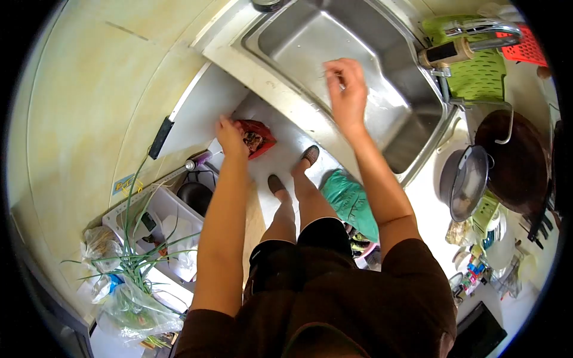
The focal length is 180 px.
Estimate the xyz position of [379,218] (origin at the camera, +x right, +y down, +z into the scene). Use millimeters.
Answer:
(193, 102, 339)

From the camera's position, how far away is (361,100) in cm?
26.6

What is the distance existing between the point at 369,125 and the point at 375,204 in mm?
403

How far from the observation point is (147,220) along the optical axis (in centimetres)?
65.4

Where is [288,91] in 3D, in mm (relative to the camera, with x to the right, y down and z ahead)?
(3, -181, 403)

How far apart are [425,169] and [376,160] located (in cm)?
31.6

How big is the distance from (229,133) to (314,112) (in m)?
0.20

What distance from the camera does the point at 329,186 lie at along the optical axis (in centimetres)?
116.1

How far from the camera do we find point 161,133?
0.46 metres

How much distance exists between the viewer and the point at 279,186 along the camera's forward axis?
4.012 ft

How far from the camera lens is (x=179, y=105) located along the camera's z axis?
0.45 m

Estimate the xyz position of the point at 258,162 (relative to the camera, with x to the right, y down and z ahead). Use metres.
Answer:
(-0.205, -0.045, 1.289)

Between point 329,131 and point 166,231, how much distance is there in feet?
2.55

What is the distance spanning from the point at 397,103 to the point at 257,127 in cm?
79.2

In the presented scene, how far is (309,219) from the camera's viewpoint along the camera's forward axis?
2.185 feet

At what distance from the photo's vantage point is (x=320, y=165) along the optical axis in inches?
48.09

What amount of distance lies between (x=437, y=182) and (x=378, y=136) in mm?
282

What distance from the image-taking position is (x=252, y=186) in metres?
1.19
